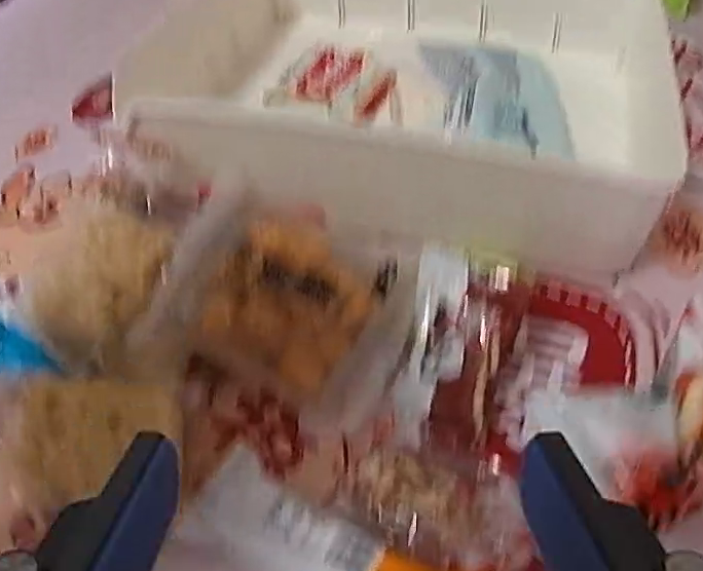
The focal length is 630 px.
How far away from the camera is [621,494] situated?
0.210m

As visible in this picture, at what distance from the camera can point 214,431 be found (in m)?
0.286

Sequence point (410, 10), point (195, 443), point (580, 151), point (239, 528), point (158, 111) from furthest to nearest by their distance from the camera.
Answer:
point (410, 10) → point (580, 151) → point (158, 111) → point (195, 443) → point (239, 528)

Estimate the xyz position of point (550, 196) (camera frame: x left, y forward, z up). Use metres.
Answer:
(-0.091, 0.276, 0.041)

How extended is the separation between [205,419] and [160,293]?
0.063 meters

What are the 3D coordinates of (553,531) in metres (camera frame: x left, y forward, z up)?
(-0.035, 0.099, -0.043)

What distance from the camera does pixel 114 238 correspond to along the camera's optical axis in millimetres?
300

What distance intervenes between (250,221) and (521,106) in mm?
193

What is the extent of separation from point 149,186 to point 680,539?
0.323m

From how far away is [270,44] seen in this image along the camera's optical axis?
478 mm

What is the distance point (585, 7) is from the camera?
1.358 feet

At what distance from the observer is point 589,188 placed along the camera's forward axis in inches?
10.42

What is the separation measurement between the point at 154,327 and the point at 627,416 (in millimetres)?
208

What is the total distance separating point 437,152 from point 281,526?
0.174m

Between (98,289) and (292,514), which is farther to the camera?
(98,289)

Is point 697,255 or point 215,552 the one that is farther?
point 697,255

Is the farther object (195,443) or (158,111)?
(158,111)

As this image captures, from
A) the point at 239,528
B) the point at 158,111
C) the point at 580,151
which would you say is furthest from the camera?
the point at 580,151

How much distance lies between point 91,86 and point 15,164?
98 millimetres

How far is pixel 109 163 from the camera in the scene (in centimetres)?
34.4

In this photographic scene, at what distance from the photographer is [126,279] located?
29.0 centimetres

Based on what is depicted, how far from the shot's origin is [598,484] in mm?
218

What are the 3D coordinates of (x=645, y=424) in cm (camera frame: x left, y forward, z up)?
(-11.6, 22.5, -5.5)
